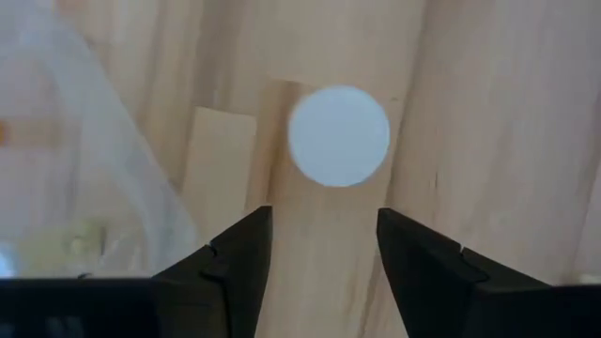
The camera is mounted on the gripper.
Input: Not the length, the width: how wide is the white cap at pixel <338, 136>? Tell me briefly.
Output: About 4.6 cm across.
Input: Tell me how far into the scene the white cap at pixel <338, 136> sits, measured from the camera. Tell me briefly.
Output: It's 13.6 cm away.
